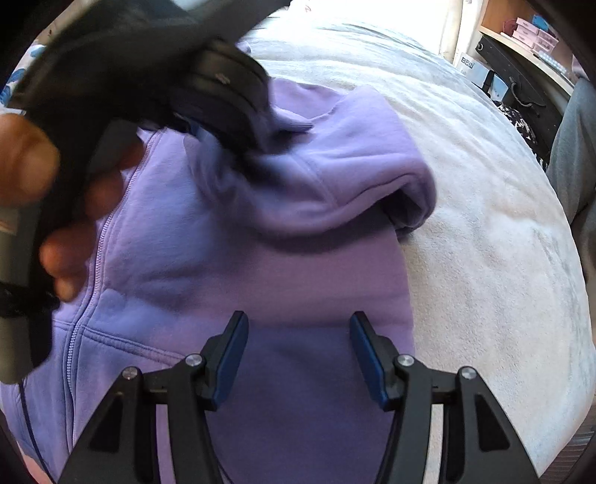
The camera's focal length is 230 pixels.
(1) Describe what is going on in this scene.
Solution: A purple zip-up garment is laid out on a pale, fuzzy cover, with part of it folded over. A hand holding a dark gripper device reaches in from the left, over the fabric. In the background at the upper right there is a surface with a few items on it, and part of a person in grey trousers is at the right edge.
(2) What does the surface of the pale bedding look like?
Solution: soft, fuzzy and slightly rumpled
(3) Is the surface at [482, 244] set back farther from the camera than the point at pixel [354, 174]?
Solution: Yes
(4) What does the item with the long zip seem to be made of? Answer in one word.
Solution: fabric
